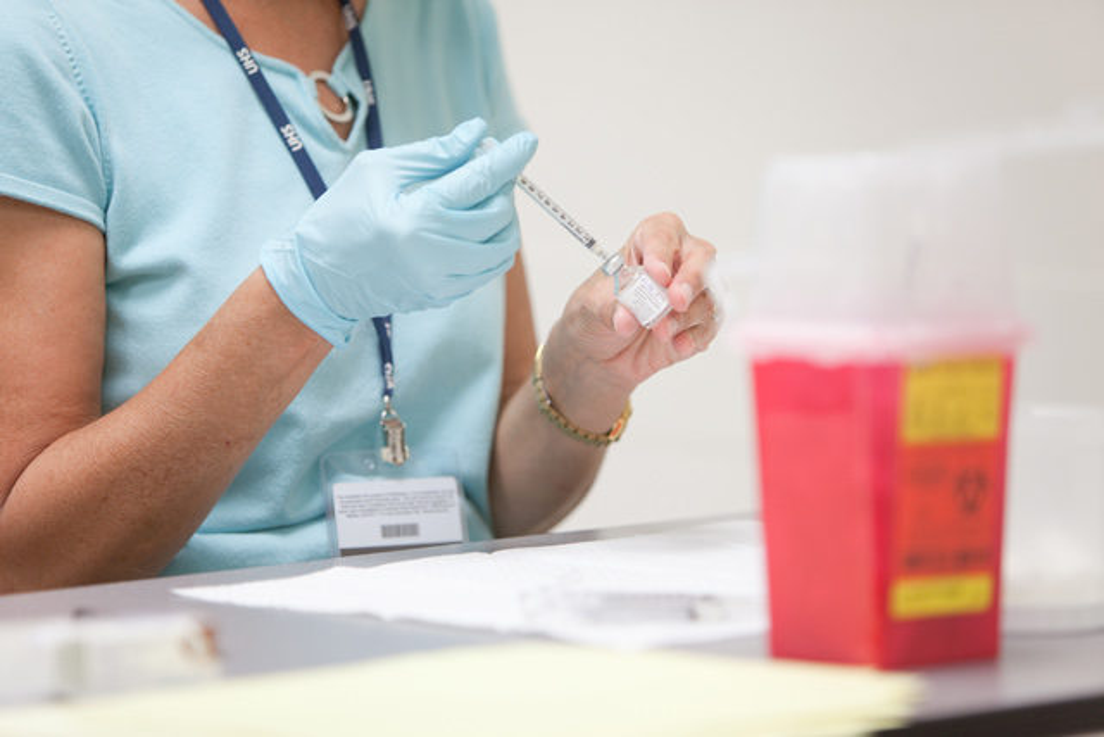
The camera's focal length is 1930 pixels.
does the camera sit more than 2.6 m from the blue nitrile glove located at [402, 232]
nope
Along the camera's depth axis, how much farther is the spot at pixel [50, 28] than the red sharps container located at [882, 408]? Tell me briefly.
That's about 0.46 m.
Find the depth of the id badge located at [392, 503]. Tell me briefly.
Maybe 1.36 m.
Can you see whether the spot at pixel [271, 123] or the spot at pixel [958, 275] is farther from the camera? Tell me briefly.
Farther: the spot at pixel [271, 123]
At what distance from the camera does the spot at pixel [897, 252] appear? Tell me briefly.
The depth is 0.85 m.
